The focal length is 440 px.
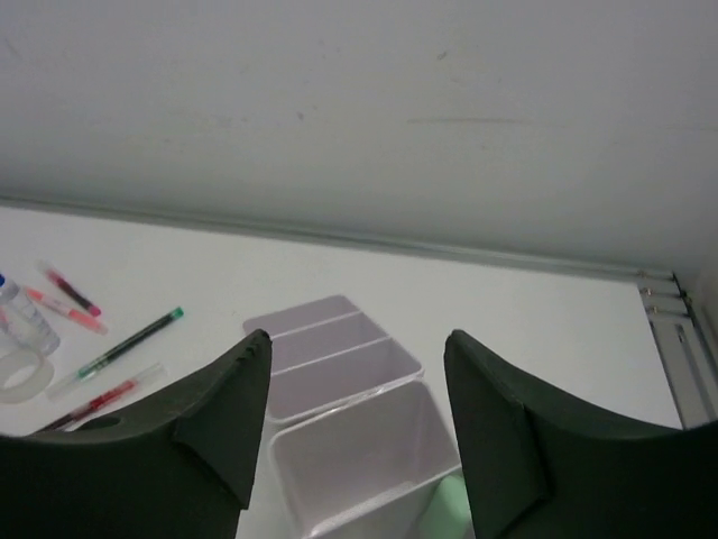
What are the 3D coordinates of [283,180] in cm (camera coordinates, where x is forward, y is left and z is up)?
(59.2, 10.9, 12.4)

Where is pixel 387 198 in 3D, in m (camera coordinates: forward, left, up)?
(0.573, -0.030, 0.096)

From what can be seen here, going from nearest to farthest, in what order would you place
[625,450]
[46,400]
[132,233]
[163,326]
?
[625,450]
[46,400]
[163,326]
[132,233]

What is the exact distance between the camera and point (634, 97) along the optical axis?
432 millimetres

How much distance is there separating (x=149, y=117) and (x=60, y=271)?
227mm

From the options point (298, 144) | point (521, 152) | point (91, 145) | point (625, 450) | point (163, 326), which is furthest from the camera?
point (91, 145)

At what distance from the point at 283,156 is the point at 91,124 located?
283mm

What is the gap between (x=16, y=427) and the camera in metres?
0.385

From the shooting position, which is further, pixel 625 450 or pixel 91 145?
pixel 91 145

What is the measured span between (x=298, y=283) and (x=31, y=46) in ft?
1.499

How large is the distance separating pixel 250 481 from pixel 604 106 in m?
0.480

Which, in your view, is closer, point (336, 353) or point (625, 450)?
point (625, 450)

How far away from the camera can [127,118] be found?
1.926 feet

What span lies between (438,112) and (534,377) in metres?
0.439

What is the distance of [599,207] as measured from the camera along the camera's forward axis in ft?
1.683

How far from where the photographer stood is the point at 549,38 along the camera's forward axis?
1.368ft

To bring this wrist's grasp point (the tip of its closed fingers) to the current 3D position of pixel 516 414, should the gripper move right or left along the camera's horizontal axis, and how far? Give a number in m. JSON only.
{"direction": "right", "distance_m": 0.031}

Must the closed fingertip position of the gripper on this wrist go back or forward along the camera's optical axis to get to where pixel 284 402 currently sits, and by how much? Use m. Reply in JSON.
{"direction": "forward", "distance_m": 0.109}

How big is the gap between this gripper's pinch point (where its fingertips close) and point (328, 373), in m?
0.134

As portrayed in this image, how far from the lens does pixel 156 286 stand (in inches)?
20.15

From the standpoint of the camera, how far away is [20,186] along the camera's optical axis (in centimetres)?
72.3

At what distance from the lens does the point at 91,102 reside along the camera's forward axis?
0.585 m

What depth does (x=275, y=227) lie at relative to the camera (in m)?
0.610

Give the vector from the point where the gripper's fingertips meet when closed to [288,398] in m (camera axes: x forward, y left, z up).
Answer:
(0.111, 0.043, -0.051)

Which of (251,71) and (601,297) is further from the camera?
(251,71)

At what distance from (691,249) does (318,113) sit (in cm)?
47.1

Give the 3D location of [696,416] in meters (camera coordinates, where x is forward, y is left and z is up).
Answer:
(0.375, -0.285, -0.123)
